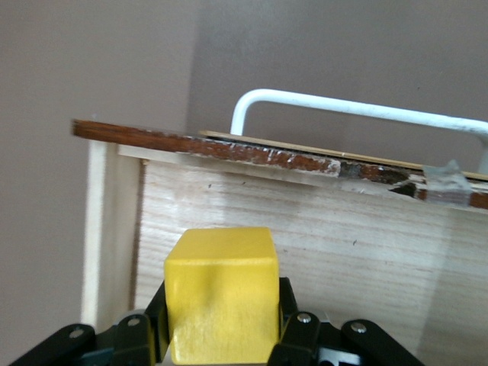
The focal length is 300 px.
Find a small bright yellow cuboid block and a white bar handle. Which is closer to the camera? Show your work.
Small bright yellow cuboid block: pixel (221, 271), depth: about 12.3 cm
White bar handle: pixel (456, 123), depth: about 16.9 cm
Compare the depths: 12.3 < 16.9
Closer to the camera: small bright yellow cuboid block
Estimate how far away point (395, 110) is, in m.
0.19
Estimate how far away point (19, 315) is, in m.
0.39
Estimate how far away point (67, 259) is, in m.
0.36
